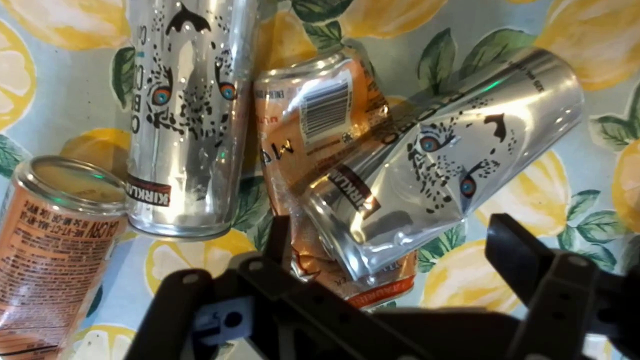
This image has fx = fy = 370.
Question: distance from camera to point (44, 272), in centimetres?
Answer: 18.4 centimetres.

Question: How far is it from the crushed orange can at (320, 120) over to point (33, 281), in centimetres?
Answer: 16.5 centimetres.

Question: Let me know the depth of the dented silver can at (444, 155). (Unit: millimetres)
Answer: 171 millimetres.

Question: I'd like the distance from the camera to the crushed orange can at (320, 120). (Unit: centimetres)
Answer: 19.1 centimetres.

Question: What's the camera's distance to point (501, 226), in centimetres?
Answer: 14.6 centimetres.

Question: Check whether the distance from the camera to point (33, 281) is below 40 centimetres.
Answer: Yes.

